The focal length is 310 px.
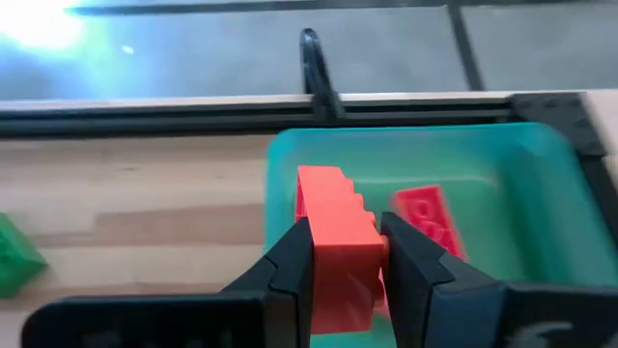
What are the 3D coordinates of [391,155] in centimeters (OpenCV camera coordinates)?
(5.9, -1.5, 24.1)

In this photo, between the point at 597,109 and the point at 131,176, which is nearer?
the point at 131,176

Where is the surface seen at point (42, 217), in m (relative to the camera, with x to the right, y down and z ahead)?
(-0.218, 0.034, 0.249)

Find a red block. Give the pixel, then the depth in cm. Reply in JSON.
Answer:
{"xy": [337, 243], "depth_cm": 8.4}

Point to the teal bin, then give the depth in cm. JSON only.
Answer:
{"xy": [521, 184], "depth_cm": 23.8}

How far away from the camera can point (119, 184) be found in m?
0.26

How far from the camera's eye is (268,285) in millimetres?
62

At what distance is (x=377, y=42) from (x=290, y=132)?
1584mm

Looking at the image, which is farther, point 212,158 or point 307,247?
point 212,158

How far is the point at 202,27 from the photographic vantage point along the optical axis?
1637 millimetres

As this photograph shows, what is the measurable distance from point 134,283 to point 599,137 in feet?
1.23

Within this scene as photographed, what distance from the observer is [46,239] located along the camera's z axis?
24.1cm

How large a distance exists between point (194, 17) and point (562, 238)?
6.207ft

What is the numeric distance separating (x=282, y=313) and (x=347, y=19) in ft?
6.05

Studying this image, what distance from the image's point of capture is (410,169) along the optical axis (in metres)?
0.26

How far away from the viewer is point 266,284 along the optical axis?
6.2 cm

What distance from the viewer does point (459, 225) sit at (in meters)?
0.24

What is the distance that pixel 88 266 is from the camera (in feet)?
0.76

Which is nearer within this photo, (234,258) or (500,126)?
(500,126)
